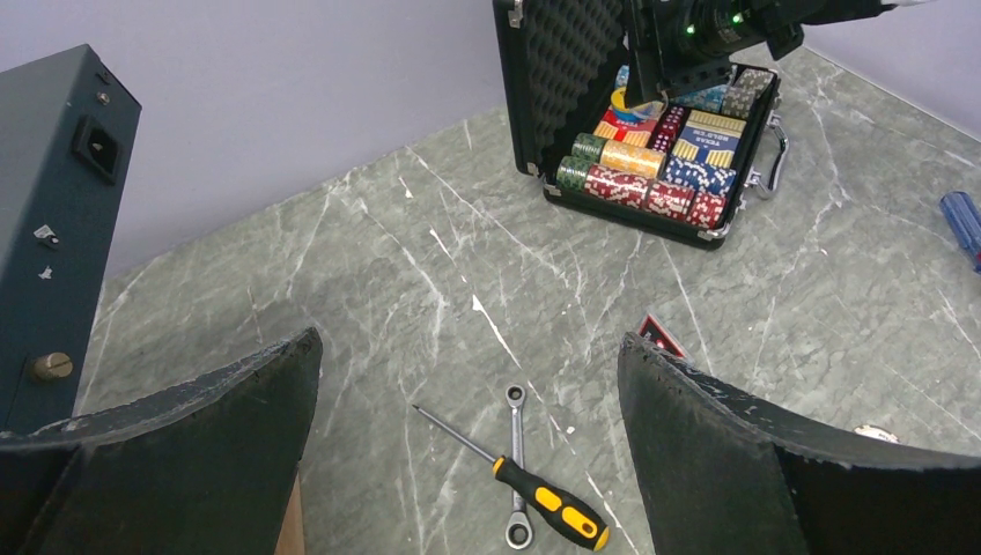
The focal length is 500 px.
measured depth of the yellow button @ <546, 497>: 0.39 metres
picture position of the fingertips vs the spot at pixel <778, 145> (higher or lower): Lower
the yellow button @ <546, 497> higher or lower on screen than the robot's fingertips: Lower
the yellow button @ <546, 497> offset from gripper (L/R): Right: 0.05 metres
